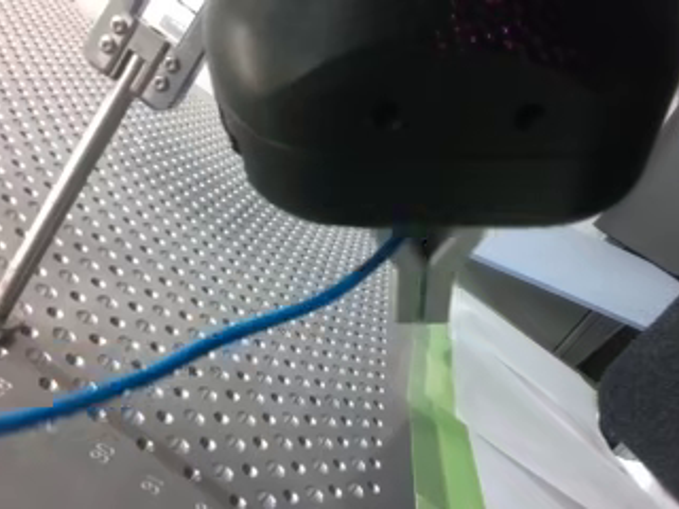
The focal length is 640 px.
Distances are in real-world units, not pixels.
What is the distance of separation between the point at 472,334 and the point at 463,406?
0.676ft

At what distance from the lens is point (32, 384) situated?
22.8cm

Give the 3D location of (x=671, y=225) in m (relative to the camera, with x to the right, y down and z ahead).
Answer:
(0.622, -0.054, 1.184)

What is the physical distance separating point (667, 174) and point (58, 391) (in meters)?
1.182

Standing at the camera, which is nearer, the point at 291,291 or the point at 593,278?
the point at 291,291

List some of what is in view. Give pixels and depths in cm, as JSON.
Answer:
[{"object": "slim metal post", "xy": [45, 213], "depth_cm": 22.2}, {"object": "screwed metal bracket", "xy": [145, 49], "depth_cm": 20.7}]

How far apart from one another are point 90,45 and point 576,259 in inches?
36.30

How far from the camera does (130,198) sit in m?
0.414

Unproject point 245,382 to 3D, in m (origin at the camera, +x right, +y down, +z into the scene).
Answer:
(-0.045, 0.062, 0.311)

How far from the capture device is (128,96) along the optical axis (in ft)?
0.694

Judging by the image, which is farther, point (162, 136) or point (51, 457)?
point (162, 136)

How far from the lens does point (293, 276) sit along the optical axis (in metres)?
0.473

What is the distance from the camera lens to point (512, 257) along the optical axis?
0.870 meters

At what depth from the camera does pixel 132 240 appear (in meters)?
0.363

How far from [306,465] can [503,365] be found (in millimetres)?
407

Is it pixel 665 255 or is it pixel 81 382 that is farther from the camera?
pixel 665 255

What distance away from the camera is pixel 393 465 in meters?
0.330

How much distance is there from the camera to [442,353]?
1.763 ft
